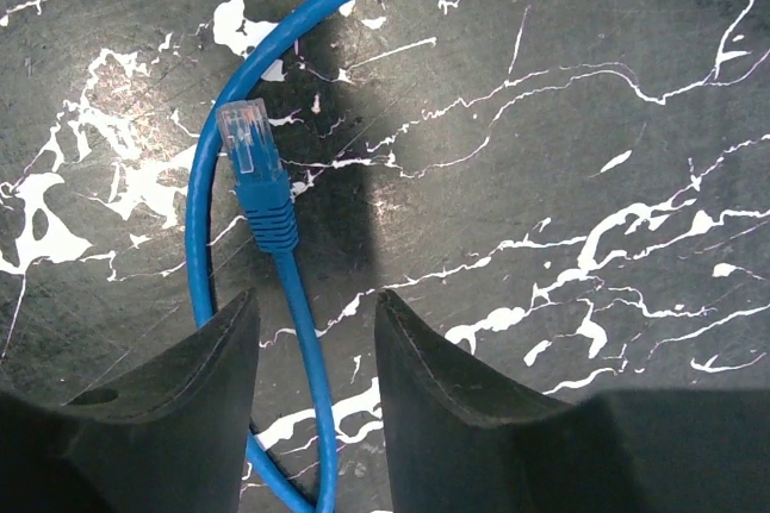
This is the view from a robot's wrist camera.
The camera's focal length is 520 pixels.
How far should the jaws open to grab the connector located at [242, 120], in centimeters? About 1.3 cm.
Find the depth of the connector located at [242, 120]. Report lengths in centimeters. The camera is 13.1 cm from the connector located at [242, 120].
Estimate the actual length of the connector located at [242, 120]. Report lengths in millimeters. Estimated 43 mm.
